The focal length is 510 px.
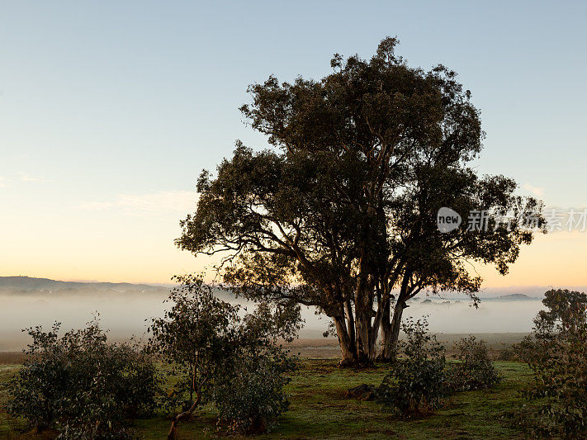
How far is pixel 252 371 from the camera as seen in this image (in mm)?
18224

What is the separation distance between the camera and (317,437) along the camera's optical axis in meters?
16.7

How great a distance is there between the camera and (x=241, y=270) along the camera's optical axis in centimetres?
3866

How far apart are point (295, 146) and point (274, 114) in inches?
114

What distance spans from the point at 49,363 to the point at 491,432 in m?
15.3

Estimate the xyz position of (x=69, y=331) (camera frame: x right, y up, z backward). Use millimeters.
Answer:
(-8491, -4229, -19126)

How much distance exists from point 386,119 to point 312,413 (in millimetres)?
21099

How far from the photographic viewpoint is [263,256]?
39297 mm

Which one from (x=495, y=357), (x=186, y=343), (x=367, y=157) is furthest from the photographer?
(x=495, y=357)

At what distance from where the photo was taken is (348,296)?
35499 mm

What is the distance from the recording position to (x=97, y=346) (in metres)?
18.9

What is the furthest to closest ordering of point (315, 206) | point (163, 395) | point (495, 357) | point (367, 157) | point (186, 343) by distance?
point (495, 357) > point (367, 157) > point (315, 206) > point (163, 395) > point (186, 343)

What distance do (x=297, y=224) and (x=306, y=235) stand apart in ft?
8.49

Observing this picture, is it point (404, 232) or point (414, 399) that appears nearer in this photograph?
point (414, 399)

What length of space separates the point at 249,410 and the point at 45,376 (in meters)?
7.50

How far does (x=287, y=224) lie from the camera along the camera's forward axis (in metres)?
33.1

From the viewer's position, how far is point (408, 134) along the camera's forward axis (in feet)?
117

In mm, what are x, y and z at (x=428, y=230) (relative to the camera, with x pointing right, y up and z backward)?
(9224, -728, -34506)

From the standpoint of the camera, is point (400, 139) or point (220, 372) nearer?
point (220, 372)

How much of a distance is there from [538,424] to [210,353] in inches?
402

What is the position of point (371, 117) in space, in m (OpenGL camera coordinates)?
(5.43, 7.09, -35.04)

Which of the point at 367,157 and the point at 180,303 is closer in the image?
the point at 180,303

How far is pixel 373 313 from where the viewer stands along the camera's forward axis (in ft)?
124
